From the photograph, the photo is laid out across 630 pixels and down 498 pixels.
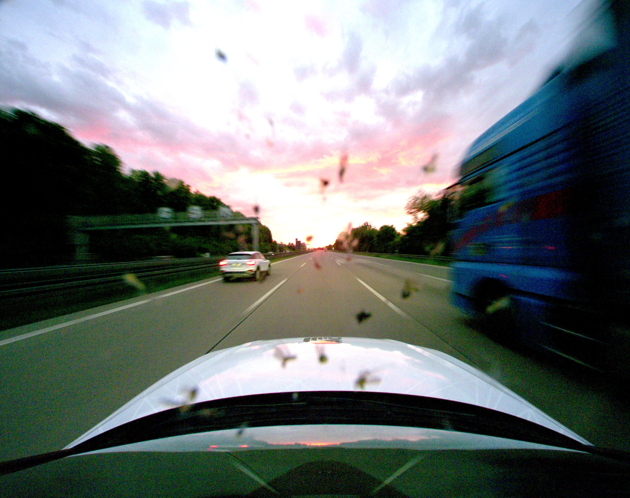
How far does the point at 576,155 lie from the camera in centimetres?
250

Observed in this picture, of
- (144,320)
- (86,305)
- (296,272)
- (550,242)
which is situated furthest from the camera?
(296,272)

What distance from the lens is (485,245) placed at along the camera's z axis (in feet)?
13.3

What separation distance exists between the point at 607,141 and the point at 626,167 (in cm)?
31

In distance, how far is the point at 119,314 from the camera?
5767mm

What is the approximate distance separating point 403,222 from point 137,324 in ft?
133

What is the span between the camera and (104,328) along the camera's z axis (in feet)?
15.5

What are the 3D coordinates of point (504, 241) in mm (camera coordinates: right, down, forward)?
(2770, -89, 3517)

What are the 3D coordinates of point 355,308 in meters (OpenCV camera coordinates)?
(0.93, 1.52, 5.97)

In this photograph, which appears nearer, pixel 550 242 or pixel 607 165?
pixel 607 165

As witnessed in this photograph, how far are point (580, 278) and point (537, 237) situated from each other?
2.16ft

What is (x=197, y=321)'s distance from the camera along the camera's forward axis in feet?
16.5

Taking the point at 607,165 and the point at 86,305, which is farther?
the point at 86,305

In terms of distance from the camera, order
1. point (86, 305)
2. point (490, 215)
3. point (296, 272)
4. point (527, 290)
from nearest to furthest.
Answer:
point (527, 290) → point (490, 215) → point (86, 305) → point (296, 272)

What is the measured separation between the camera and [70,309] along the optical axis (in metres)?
6.14

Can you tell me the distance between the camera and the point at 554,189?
2751mm

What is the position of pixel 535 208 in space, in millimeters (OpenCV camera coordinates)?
(2748, -487, 2995)

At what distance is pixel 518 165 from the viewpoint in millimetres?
3391

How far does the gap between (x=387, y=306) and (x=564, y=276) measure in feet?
12.5

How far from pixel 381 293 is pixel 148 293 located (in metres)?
8.38

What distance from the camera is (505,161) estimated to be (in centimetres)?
352

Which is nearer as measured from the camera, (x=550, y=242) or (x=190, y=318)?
(x=550, y=242)

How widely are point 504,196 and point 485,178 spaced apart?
385mm
